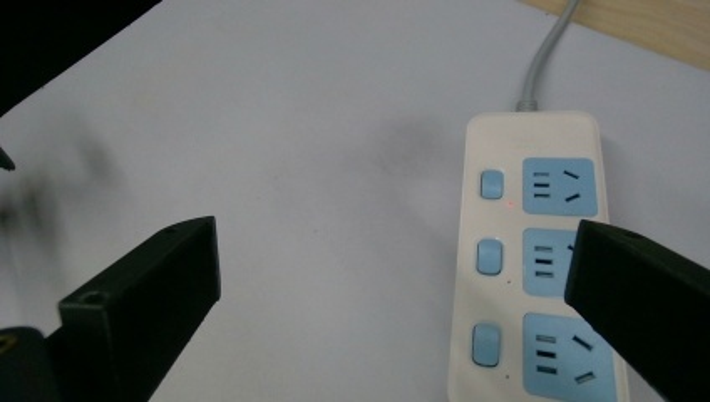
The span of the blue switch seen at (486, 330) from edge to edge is 1 cm.
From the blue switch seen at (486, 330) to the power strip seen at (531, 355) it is 2 cm.
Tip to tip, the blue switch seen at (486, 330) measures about 2 cm.
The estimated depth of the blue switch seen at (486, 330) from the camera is 16 cm.
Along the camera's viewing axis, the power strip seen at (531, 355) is 16 cm out.
